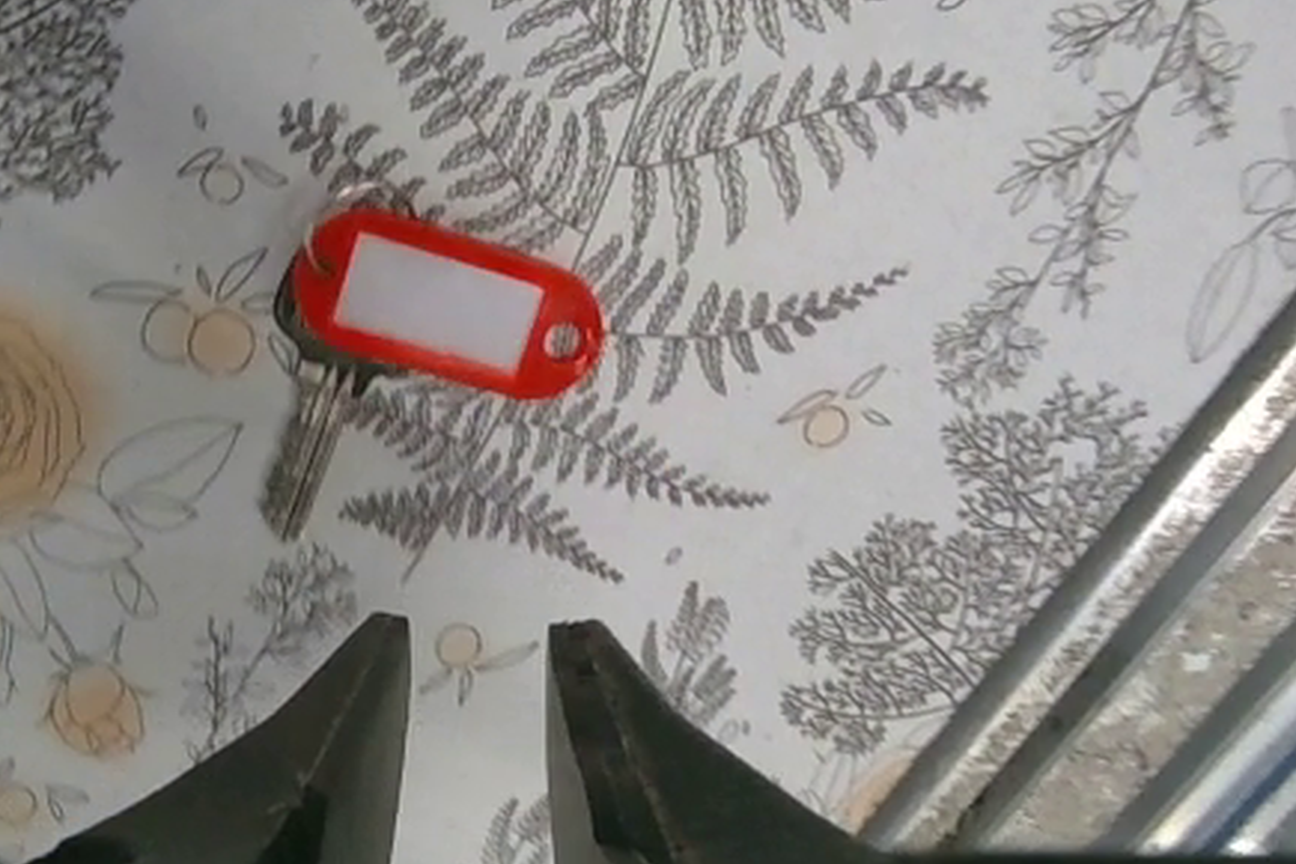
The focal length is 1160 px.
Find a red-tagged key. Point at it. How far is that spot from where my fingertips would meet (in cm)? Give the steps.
Where the fingertips would meet: at (469, 643), depth ≈ 14.9 cm
Red-tagged key: at (394, 290), depth ≈ 17.6 cm
Forward = object depth - fingertip depth = 17.6 - 14.9 = 2.7 cm
Right of the fingertips ≈ -1.2 cm
Down from the fingertips ≈ -5.0 cm
Straight-line distance = sqrt(forward^2 + right^2 + down^2) = sqrt(2.7^2 + (-1.2)^2 + (-5.0)^2) = 5.8 cm
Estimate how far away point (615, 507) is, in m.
0.197
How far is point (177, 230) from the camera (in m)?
0.175
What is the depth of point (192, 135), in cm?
17.0
